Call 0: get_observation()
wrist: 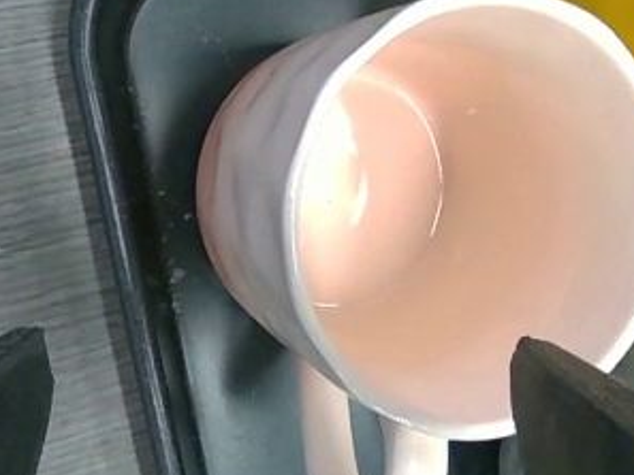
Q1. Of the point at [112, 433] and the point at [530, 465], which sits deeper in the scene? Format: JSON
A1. {"value": "point at [112, 433]"}

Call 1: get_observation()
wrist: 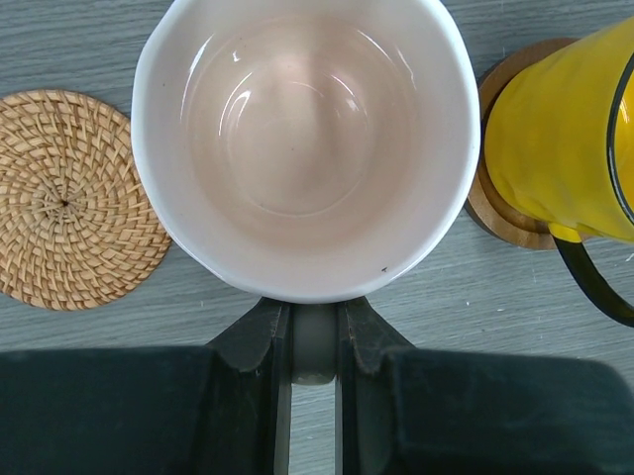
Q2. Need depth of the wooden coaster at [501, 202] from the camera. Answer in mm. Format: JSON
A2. {"value_mm": 207}

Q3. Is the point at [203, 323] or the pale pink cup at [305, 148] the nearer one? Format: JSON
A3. {"value": "pale pink cup at [305, 148]"}

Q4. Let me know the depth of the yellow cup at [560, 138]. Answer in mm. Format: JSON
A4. {"value_mm": 137}

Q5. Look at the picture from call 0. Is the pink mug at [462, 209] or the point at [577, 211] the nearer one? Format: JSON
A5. {"value": "point at [577, 211]"}

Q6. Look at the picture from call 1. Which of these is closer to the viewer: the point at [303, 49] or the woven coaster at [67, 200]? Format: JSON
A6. {"value": "point at [303, 49]"}

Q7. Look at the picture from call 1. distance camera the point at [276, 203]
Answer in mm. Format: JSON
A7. {"value_mm": 130}

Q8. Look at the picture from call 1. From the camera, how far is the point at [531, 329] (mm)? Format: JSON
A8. {"value_mm": 233}

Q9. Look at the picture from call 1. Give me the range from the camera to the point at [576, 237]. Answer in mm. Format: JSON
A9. {"value_mm": 192}

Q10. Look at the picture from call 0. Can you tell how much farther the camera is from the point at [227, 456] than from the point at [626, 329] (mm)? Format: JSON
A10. {"value_mm": 65}

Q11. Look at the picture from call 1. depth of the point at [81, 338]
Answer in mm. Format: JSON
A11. {"value_mm": 204}

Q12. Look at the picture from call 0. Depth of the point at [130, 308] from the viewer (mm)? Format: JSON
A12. {"value_mm": 204}

